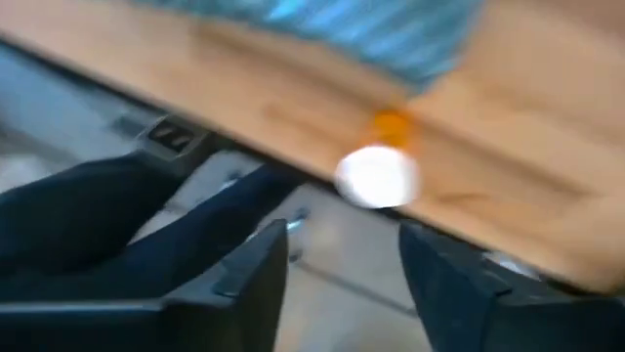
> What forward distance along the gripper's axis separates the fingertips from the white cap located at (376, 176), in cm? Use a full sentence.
Along where the gripper points, the separation between its tips and the white cap located at (376, 176) is 9.9 centimetres.
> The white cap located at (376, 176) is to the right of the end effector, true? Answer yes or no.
Yes
